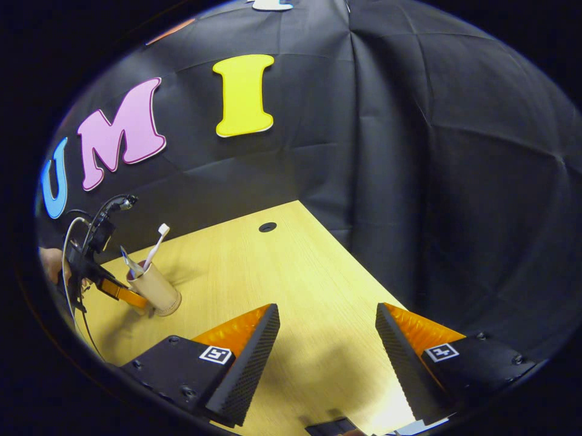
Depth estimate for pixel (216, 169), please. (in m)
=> It's 0.56 m away.
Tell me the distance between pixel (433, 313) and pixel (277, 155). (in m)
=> Around 0.77 m, point to point.
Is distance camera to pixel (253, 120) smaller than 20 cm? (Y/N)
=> N
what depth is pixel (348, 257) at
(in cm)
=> Maybe 38 cm.
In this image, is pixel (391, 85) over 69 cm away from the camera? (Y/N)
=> N
